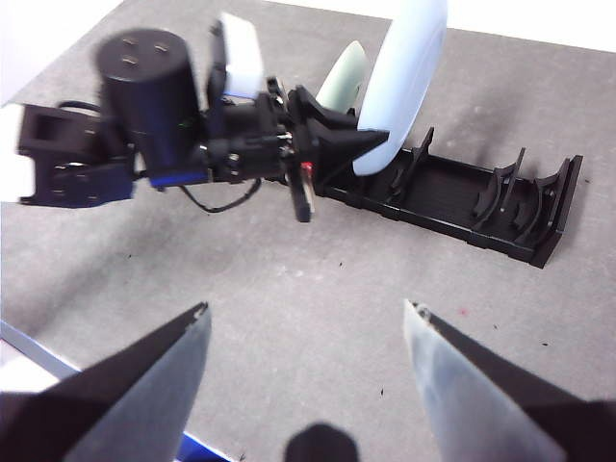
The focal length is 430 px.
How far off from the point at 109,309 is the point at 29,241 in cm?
19.8

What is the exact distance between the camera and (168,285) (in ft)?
1.901

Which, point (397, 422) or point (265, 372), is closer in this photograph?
point (397, 422)

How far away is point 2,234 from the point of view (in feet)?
2.191

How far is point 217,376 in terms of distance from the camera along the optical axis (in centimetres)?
50.5

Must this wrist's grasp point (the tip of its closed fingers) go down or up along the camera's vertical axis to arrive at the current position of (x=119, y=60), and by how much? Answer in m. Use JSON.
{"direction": "up", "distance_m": 0.140}

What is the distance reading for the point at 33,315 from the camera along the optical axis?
22.90 inches

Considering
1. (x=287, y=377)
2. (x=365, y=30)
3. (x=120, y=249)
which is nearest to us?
(x=287, y=377)

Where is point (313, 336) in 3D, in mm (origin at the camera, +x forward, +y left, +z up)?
(516, 3, -127)

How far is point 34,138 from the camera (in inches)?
12.52

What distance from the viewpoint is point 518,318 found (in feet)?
1.626

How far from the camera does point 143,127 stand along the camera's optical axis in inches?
12.53

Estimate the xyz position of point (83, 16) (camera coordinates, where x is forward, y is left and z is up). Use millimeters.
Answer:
(928, 496, 455)

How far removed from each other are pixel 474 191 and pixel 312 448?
381 millimetres

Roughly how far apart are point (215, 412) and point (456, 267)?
331 mm

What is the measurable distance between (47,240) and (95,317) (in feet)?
0.559

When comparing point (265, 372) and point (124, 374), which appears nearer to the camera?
point (124, 374)

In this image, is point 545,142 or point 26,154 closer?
point 26,154

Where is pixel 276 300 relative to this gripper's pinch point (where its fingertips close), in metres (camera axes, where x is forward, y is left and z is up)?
(0.413, 0.049, -0.064)

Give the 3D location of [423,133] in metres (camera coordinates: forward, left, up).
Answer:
(0.668, -0.166, 0.148)

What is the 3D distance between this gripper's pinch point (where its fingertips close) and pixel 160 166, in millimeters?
262

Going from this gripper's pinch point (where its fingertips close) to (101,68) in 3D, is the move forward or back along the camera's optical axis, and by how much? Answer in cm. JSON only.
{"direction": "forward", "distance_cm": 15.4}

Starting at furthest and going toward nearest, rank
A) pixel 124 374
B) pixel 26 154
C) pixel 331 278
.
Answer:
pixel 331 278 → pixel 26 154 → pixel 124 374

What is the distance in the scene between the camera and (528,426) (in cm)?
7.5

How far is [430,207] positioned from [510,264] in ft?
0.401

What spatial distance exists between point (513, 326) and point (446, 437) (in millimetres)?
434

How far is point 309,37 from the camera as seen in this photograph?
0.840 m
